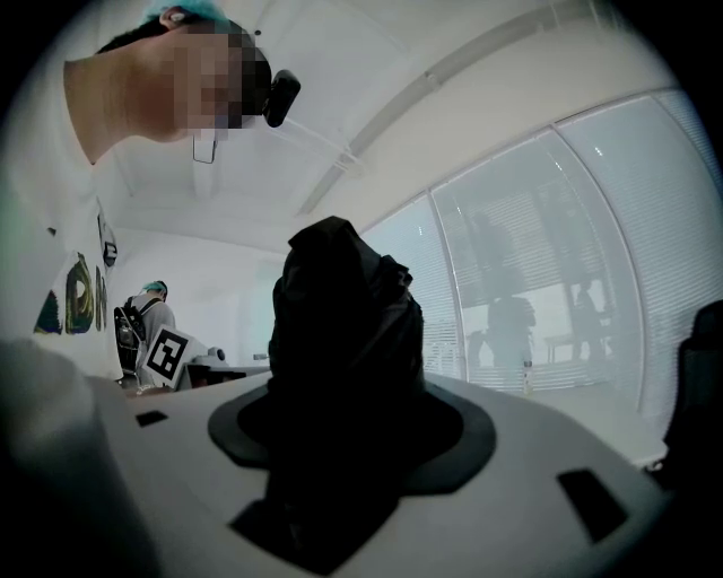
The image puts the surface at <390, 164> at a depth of 165 cm.
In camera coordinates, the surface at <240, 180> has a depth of 198 cm.
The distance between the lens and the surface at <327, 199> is 271 cm.
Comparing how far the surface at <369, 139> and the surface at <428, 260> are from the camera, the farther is the surface at <369, 139>.
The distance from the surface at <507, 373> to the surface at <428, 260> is 94 cm.
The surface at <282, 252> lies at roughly 265 cm from the camera.
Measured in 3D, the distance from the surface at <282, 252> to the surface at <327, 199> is 117 cm.
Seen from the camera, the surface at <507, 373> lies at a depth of 75 cm.
